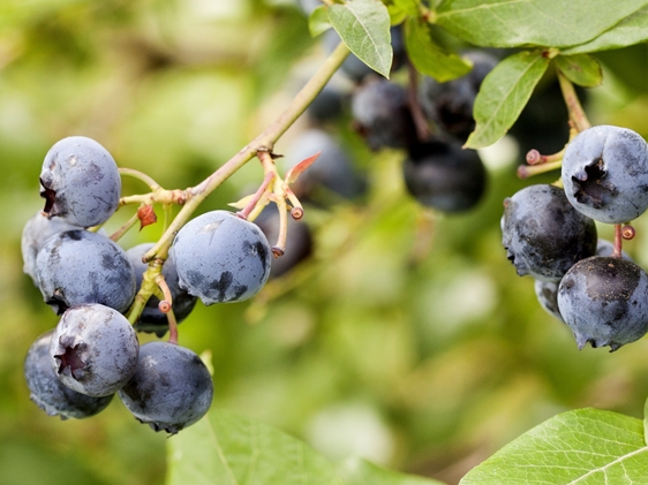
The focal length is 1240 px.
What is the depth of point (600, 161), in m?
0.179
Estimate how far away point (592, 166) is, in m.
0.179
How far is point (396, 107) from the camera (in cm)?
25.6
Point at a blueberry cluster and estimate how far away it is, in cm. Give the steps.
Location: (112, 289)
Opposite edges: (87, 139), (156, 430)
Span in pixels = sqrt((156 - 87)^2 + (430 - 139)^2) = 299 px
Physical span ≈ 4.5 cm
Distance from the camera = focal length * physical span / span in pixels = 1240 * 4.5 / 299 = 18.7 cm
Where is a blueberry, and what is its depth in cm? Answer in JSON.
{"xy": [610, 174], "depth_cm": 17.7}
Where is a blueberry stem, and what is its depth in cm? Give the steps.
Location: (573, 104)
Opposite edges: (559, 70), (582, 130)
Span in pixels = sqrt((582 - 559)^2 + (130 - 70)^2) = 64 px
Physical span ≈ 1.0 cm
Distance from the camera = focal length * physical span / span in pixels = 1240 * 1.0 / 64 = 19.4 cm
